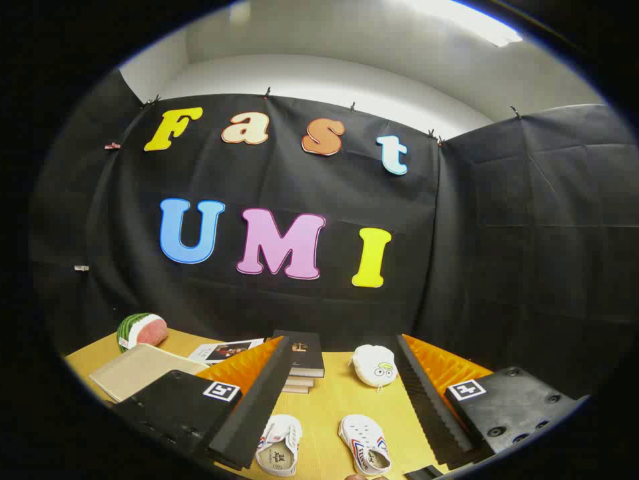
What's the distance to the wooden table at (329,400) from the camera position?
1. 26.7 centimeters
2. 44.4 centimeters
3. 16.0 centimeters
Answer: 2.
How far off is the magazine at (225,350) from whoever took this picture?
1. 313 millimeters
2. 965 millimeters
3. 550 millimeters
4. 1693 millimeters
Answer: 3.
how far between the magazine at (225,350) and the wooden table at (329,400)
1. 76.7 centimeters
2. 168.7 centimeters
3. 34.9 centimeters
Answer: 3.
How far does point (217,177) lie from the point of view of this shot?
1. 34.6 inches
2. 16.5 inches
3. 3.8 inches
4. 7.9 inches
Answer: 1.
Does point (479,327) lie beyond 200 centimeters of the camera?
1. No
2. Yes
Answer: 1.
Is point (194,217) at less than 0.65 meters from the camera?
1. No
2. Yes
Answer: 1.
